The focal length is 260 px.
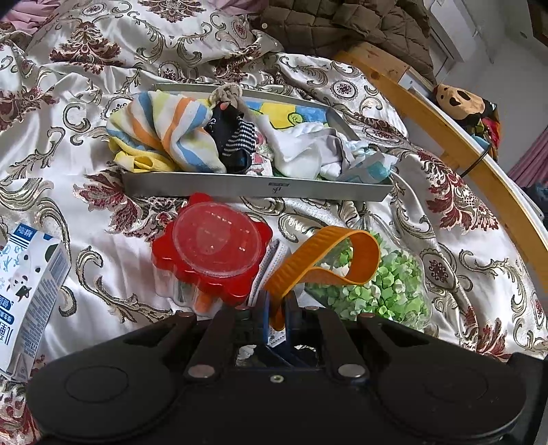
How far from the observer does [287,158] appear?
313 millimetres

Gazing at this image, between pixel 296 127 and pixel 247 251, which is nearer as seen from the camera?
pixel 247 251

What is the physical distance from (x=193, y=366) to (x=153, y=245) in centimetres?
13.3

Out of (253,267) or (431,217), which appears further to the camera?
(431,217)

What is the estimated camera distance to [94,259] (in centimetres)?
18.0

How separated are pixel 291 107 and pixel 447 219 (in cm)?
36.5

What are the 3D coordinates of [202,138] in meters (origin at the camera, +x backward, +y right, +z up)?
(-0.249, -0.079, 0.104)

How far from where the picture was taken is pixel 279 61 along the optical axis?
630 millimetres

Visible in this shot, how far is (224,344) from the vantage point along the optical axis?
0.239 ft

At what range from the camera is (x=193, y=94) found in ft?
1.302

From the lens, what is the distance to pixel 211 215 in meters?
0.200

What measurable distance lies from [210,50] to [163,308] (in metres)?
0.546

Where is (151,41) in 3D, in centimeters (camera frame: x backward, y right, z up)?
(-36.7, -26.1, 40.6)

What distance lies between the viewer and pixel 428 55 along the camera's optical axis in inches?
25.48

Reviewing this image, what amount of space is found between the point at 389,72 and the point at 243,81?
1.345 feet

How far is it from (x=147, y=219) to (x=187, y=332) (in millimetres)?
192

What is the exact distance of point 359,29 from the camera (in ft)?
1.736

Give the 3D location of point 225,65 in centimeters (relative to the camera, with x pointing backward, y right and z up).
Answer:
(-51.6, -12.6, 41.7)

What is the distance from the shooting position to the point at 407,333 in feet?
0.251

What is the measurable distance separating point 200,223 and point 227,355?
0.454 ft

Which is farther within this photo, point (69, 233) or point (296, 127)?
point (296, 127)

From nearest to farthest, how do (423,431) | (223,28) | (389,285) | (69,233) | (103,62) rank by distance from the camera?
1. (423,431)
2. (69,233)
3. (389,285)
4. (103,62)
5. (223,28)

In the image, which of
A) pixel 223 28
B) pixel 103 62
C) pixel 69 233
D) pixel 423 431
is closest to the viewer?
pixel 423 431
